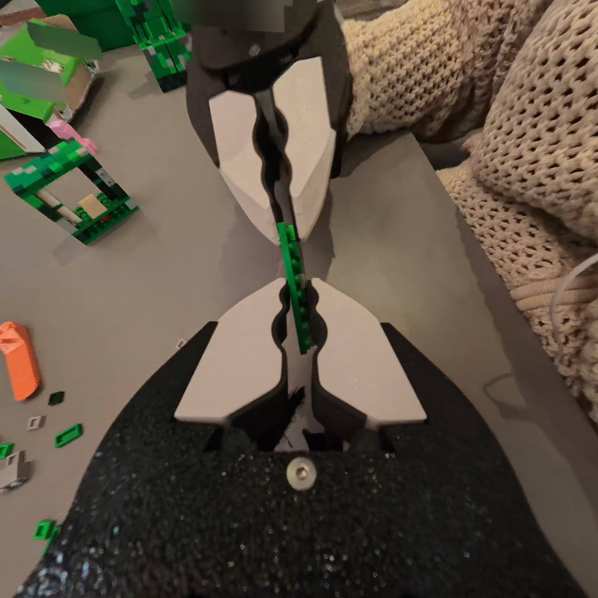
**Is it the spot at pixel column 143, row 275 or the spot at pixel column 582, row 504 that's farther from the camera?
Options: the spot at pixel column 582, row 504 | the spot at pixel column 143, row 275**
the spot at pixel column 143, row 275

**Distance from camera: which is greater, the spot at pixel column 438, row 207 or the spot at pixel column 9, row 579?
Options: the spot at pixel column 438, row 207 | the spot at pixel column 9, row 579**
the spot at pixel column 438, row 207

**How far back from the lens is the spot at pixel column 464, row 239?
Options: 0.401 meters | 0.203 meters | 1.567 meters | 0.793 meters**
0.203 meters

**Calculate the distance from the spot at pixel column 9, row 579 to the spot at pixel column 438, row 207.
Options: 1.750 meters | 0.811 meters | 0.174 meters | 0.376 meters**
0.376 meters

**depth from camera for the spot at pixel column 258, row 499
Options: 0.026 meters | 0.046 meters**
0.046 meters

